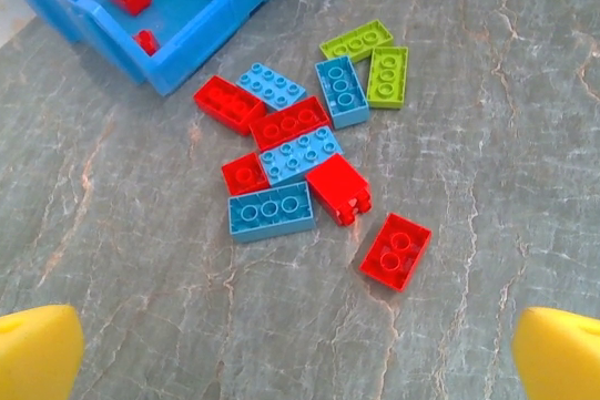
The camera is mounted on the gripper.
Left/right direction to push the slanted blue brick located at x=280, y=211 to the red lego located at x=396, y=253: right.
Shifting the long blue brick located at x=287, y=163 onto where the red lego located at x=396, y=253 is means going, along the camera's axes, 0.07 metres to the right, 0.06 metres down and 0.05 metres back.
